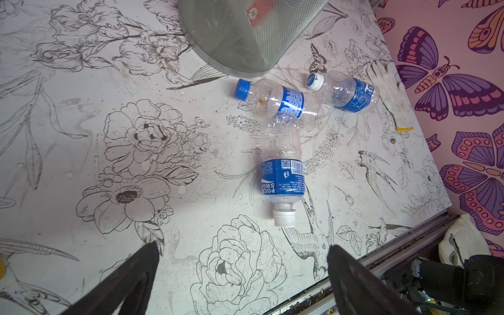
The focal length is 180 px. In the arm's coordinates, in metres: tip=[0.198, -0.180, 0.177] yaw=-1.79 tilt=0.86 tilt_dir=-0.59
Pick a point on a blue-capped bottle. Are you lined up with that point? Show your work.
Blue-capped bottle: pixel (275, 98)
Where the gripper would land if lowered straight down: (196, 231)
Offset right in the picture ≈ 0.104 m
Offset up in the picture ≈ 0.189 m
Picture right, in the arm's axes = (cos(yaw), sin(yaw)) = (cos(-1.79), sin(-1.79)) = (-0.217, -0.976)
Picture up, in the arm's axes = (-sin(yaw), cos(yaw)) = (0.976, -0.217)
Move = offset right × picture right + offset up × picture up = 0.104 × (-0.217, -0.976) + 0.189 × (0.976, -0.217) = (0.162, -0.143) m
Goal = tip + move = (0.198, -0.180) + (0.162, -0.143) = (0.360, -0.323) m
Length of the move = √(0.162² + (-0.143)²) = 0.216 m
Lined up (within 0.02 m)? 0.216 ≥ 0.02, so no
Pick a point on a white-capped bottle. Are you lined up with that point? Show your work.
White-capped bottle: pixel (346, 93)
Where the gripper would land if lowered straight down: (196, 231)
Offset right in the picture ≈ 0.281 m
Offset up in the picture ≈ 0.245 m
Picture right, in the arm's axes = (cos(yaw), sin(yaw)) = (cos(-1.79), sin(-1.79)) = (-0.217, -0.976)
Picture up, in the arm's axes = (-sin(yaw), cos(yaw)) = (0.976, -0.217)
Move = offset right × picture right + offset up × picture up = 0.281 × (-0.217, -0.976) + 0.245 × (0.976, -0.217) = (0.178, -0.327) m
Goal = tip + move = (0.198, -0.180) + (0.178, -0.327) = (0.376, -0.507) m
Length of the move = √(0.178² + (-0.327)²) = 0.372 m
Lined up (within 0.02 m)? 0.372 ≥ 0.02, so no
